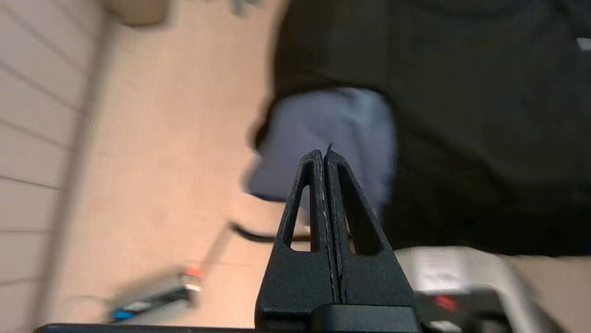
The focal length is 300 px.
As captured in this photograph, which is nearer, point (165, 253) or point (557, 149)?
point (557, 149)

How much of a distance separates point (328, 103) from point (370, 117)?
0.186ft

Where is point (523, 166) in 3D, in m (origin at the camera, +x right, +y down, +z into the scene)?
(0.299, -0.006, 0.390)

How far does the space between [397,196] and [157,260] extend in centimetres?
83.0

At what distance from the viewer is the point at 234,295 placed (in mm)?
929

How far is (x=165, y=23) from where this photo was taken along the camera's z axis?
1.087 m

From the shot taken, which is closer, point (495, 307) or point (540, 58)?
point (540, 58)

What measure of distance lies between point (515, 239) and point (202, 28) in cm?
110.9

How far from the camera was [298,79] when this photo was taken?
15.80 inches

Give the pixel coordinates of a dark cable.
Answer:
(249, 236)

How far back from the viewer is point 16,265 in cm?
86.5

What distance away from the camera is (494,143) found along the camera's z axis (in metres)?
0.388

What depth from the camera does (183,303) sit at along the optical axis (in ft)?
2.917

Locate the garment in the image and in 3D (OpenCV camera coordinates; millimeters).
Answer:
(461, 115), at (214, -72, 386)

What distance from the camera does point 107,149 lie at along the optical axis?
1.018 meters

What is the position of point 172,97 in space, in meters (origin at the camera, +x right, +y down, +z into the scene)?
(-0.427, -0.255, 1.040)

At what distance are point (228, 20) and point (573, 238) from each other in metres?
1.122

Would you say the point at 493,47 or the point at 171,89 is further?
the point at 171,89

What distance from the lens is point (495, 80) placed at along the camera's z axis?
0.398m
